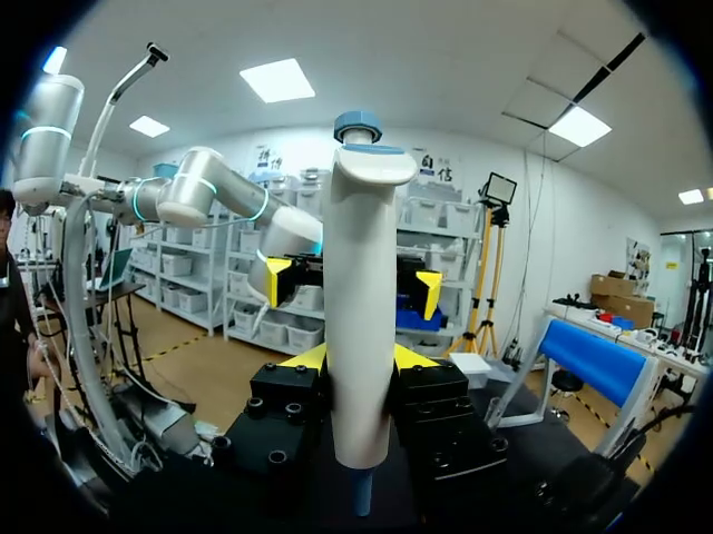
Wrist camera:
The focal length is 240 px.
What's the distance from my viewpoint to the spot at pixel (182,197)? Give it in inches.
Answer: Along the camera's viewing axis, the spot at pixel (182,197) is 15.3 in out.
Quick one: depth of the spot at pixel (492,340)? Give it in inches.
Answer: The spot at pixel (492,340) is at a depth of 73.5 in.
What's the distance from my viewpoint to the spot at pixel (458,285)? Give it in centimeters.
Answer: The estimated depth of the spot at pixel (458,285) from the camera is 177.9 cm.
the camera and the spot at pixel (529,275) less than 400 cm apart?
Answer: yes
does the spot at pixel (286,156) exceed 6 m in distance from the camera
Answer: no
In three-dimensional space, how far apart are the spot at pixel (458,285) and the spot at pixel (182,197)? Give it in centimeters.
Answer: The straight-line distance between the spot at pixel (458,285) and the spot at pixel (182,197) is 185.0 cm.
